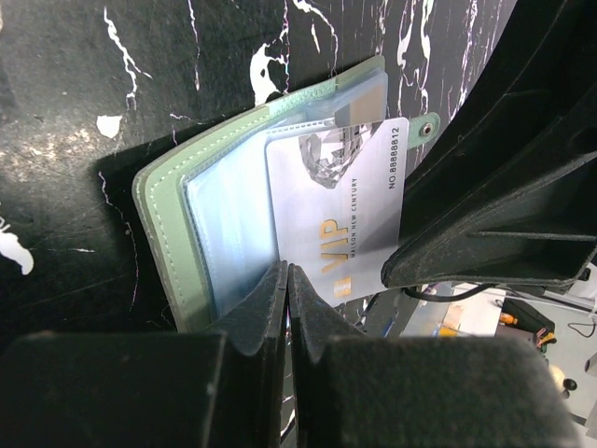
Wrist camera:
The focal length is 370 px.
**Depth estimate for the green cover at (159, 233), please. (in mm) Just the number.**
90

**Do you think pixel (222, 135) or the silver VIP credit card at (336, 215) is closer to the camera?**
pixel (222, 135)

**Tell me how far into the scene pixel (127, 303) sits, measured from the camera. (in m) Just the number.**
0.099

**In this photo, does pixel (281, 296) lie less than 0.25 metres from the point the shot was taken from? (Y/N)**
Y

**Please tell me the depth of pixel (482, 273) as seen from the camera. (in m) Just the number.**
0.152

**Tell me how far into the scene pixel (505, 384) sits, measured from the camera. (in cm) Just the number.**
3.1

